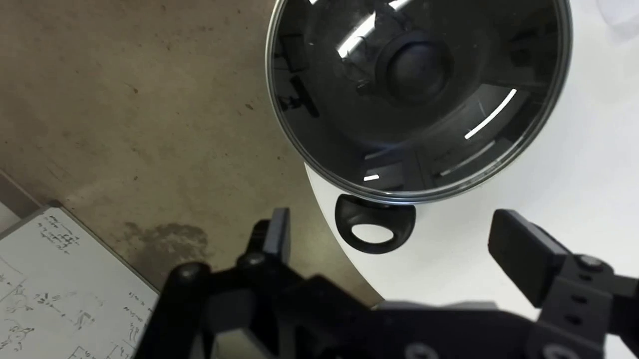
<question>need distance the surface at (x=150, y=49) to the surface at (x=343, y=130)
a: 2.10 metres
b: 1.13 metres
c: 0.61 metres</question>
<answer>b</answer>
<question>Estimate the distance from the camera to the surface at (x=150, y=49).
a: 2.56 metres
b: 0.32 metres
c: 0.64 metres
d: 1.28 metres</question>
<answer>d</answer>
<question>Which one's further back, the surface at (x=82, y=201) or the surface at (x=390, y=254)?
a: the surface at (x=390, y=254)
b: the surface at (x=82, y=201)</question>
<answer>b</answer>
